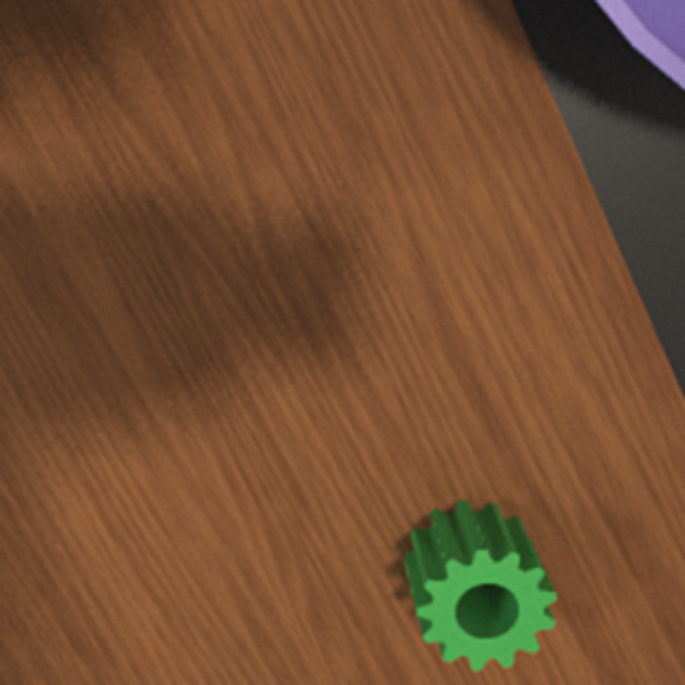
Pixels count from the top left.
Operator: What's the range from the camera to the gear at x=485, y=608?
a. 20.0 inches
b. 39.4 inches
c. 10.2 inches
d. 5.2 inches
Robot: c
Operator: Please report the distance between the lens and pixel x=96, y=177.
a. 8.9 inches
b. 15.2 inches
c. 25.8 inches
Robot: a
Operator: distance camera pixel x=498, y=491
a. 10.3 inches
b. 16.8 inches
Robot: a
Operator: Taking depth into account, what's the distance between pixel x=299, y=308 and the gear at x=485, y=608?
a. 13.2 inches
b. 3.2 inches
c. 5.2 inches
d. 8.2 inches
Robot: b
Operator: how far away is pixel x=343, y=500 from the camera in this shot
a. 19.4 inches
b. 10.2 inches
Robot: b
